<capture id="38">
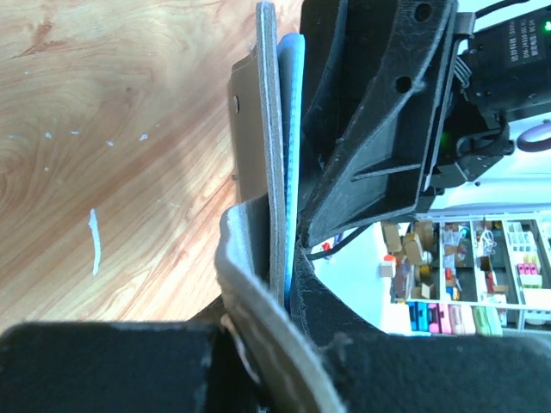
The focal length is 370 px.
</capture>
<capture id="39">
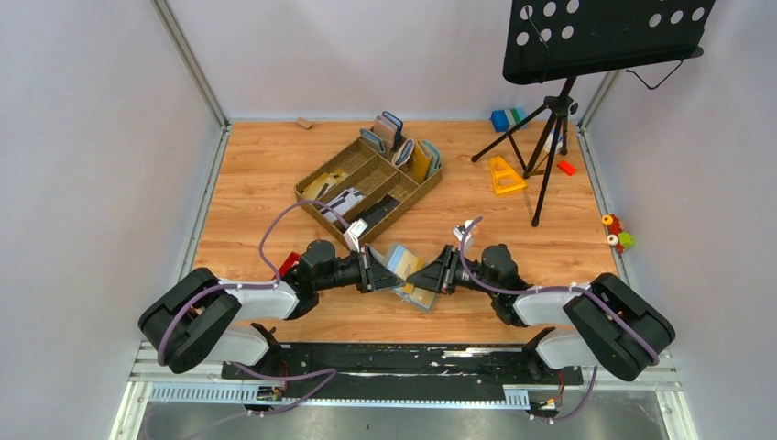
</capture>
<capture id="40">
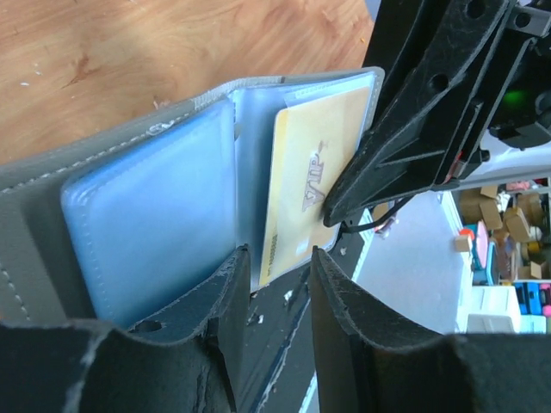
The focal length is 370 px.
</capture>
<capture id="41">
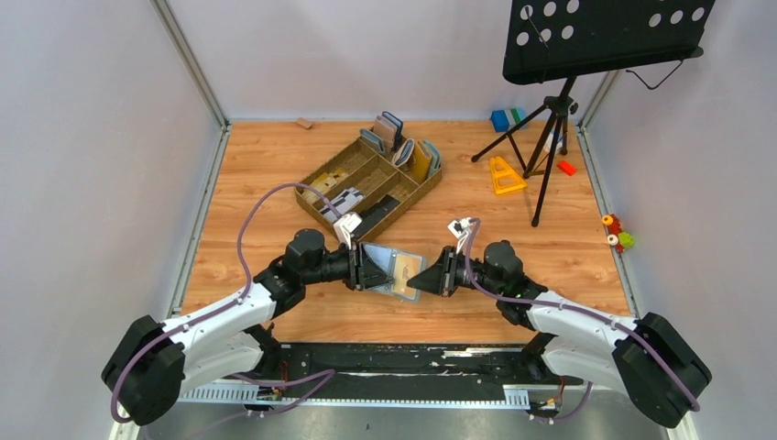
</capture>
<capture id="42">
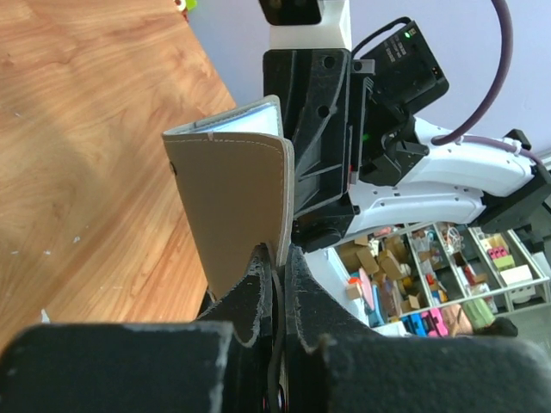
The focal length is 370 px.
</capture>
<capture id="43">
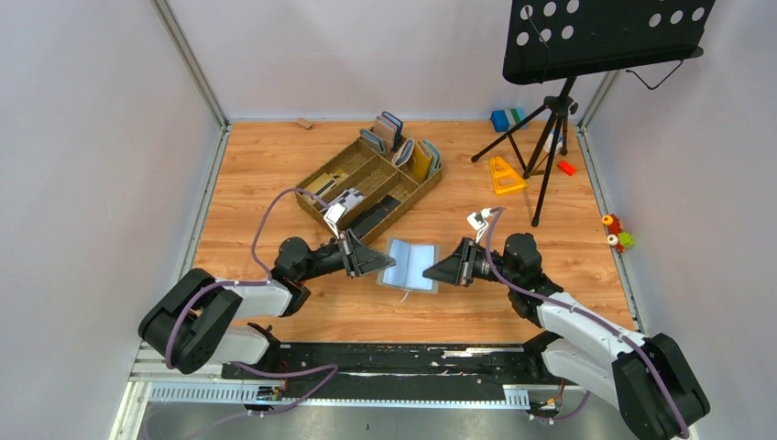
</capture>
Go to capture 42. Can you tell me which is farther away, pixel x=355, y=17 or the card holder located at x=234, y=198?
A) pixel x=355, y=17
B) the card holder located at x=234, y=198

A

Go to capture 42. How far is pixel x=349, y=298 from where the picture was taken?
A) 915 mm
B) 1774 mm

A

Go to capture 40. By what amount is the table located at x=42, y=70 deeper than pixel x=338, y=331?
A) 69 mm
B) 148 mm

B

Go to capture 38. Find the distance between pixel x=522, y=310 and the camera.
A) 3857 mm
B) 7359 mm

A

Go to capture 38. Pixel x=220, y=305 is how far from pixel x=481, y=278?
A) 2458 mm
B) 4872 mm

B

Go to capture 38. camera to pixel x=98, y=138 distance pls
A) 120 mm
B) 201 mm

B

